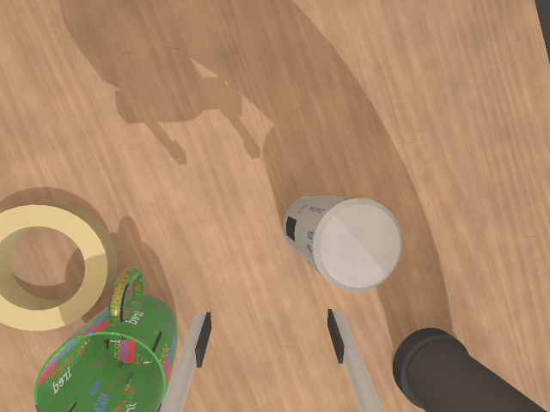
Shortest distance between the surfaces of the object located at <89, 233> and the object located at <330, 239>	6.7 inches
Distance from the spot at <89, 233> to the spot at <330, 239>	8.5 inches
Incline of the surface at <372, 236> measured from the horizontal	0°
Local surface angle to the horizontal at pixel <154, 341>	90°
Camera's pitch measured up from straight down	10°
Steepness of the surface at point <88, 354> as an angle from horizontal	83°
